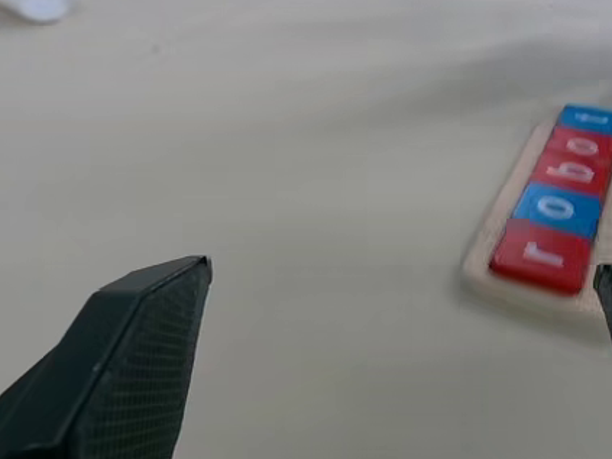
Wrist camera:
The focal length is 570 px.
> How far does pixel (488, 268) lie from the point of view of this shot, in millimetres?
Pixel (488, 268) sits about 191 millimetres away.
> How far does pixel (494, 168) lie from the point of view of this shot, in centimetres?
Maybe 25.8 centimetres.
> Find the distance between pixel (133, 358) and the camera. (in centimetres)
It's 7.1 centimetres away.
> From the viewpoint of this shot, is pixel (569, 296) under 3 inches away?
No.
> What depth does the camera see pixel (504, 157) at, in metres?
Somewhere near 0.266 metres.
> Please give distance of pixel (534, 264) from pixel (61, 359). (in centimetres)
Roughly 15.6 centimetres in a straight line.
